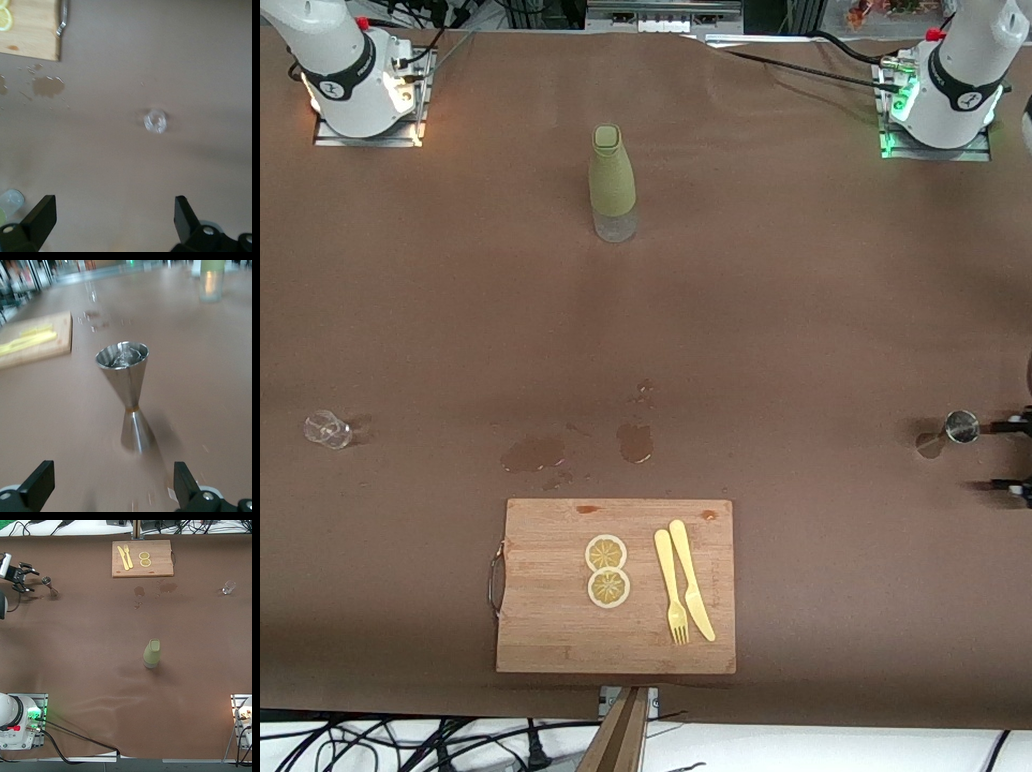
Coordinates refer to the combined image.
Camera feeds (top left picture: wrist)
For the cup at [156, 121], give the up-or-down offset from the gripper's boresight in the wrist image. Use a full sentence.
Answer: Aligning the fingers with the cup at [156, 121], as seen in the wrist camera, takes a vertical move of 0.033 m up.
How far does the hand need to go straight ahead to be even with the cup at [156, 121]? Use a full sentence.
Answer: In the pointing direction, the distance still to close between the jaws and the cup at [156, 121] is 0.367 m.
